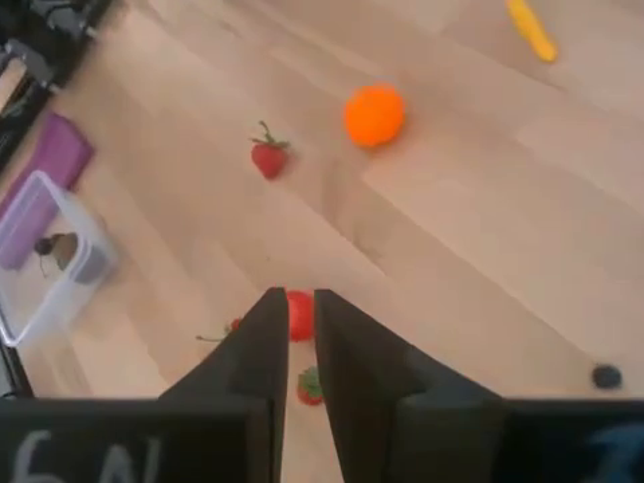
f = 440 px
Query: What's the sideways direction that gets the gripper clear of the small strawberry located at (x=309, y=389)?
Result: left
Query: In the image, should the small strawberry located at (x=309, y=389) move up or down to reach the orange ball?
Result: up
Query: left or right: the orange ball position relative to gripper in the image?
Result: right
